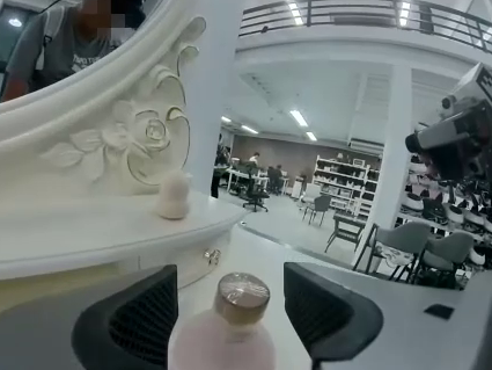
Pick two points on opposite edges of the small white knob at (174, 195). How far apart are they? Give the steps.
Actual size ≈ 3.5 cm
Edge pixels: (158, 194), (187, 196)
Size in pixels = √((187 − 158)² + (196 − 194)²) = 29 px
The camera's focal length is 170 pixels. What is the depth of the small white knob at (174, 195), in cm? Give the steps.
Depth = focal length × actual size / size in pixels = 170 × 3.5 / 29 = 20.5 cm
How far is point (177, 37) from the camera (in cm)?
21.8
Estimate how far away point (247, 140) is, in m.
4.681
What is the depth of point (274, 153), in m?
4.611
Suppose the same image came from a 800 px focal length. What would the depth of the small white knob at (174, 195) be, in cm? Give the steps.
Depth = focal length × actual size / size in pixels = 800 × 3.5 / 29 = 96.6 cm
